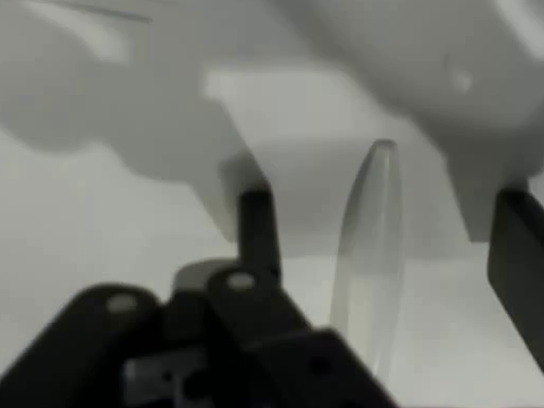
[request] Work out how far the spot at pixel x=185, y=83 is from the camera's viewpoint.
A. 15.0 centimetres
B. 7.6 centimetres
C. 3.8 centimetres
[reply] A
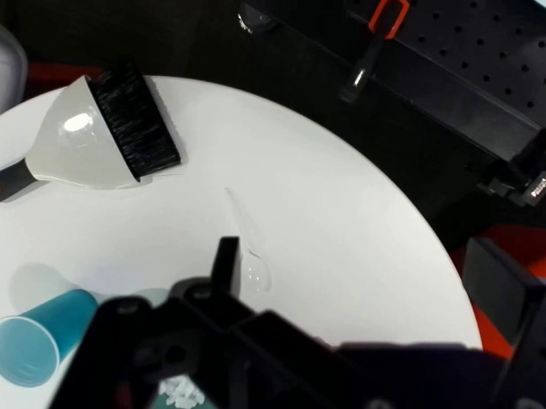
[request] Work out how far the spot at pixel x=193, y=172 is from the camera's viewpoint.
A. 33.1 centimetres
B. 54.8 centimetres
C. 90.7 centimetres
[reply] B
